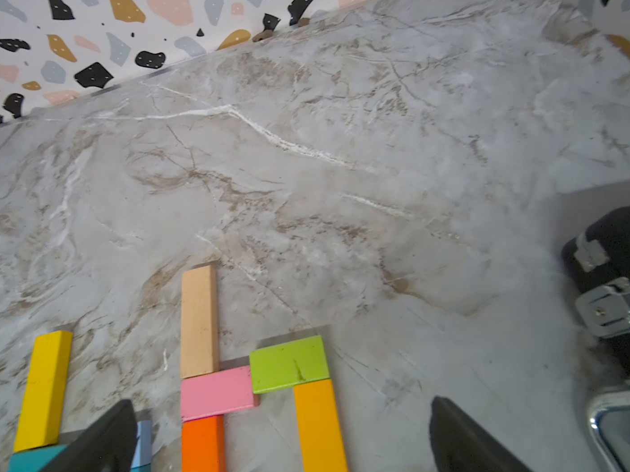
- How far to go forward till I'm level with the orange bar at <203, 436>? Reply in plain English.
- Measured along the approach axis, the fingertips are short of the orange bar at <203, 436> by 7.9cm.
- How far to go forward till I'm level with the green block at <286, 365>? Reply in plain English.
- Measured along the approach axis, the fingertips are short of the green block at <286, 365> by 10.7cm.
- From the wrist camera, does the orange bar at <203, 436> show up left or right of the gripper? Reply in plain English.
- To bring the tool in line with the orange bar at <203, 436>, nudge it left.
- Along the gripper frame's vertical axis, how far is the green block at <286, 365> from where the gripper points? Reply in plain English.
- The TCP, moving up or down in the gripper's own frame to center on the green block at <286, 365>, needs to go 9.5cm down.
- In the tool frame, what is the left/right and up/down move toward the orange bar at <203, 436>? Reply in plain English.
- The sideways and vertical offset from the gripper's axis to the orange bar at <203, 436> is 6.2cm left and 13.3cm down.
